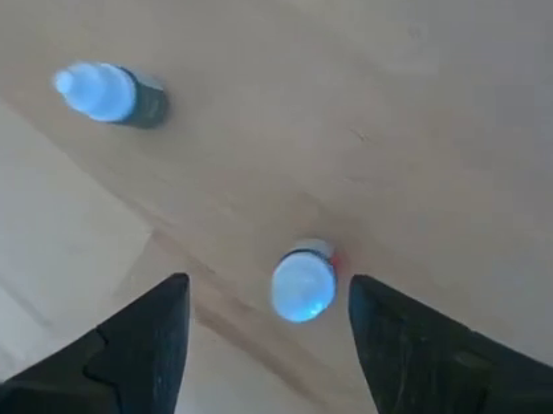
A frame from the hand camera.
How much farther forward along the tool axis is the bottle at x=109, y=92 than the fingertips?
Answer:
33mm in the pointing direction.
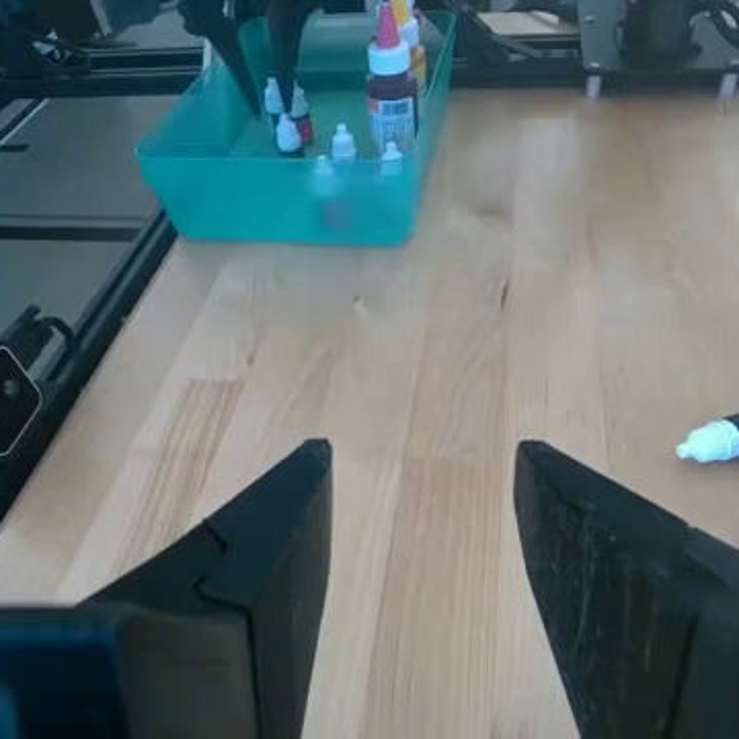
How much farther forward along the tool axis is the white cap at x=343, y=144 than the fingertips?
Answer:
392mm in the pointing direction.
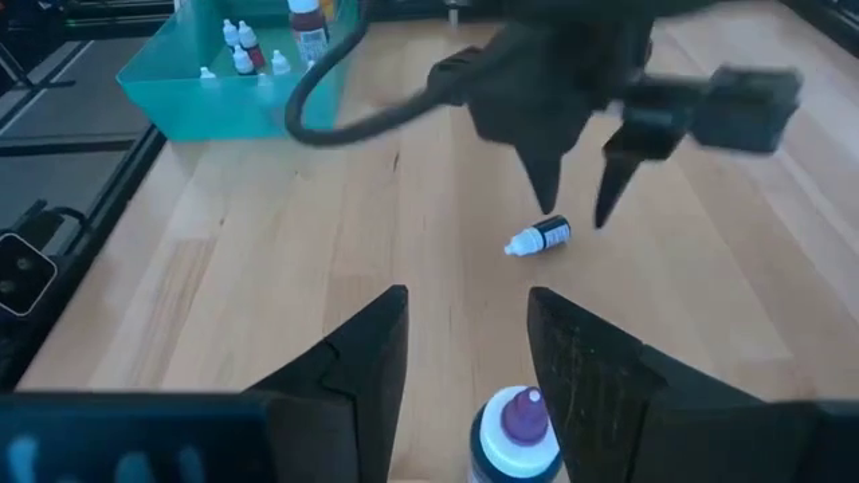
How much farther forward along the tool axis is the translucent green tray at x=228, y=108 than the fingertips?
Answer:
313mm in the pointing direction.
